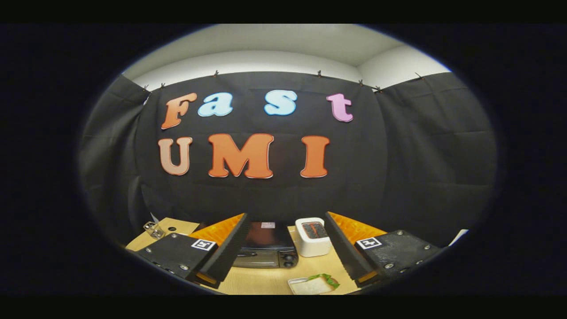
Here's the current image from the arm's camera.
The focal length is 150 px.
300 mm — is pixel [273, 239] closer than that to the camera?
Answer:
No
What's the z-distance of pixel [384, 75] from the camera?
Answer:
About 1151 mm
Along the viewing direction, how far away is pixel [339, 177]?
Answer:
About 782 mm
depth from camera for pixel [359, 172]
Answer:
About 799 mm
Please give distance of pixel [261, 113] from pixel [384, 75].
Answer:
About 1744 mm
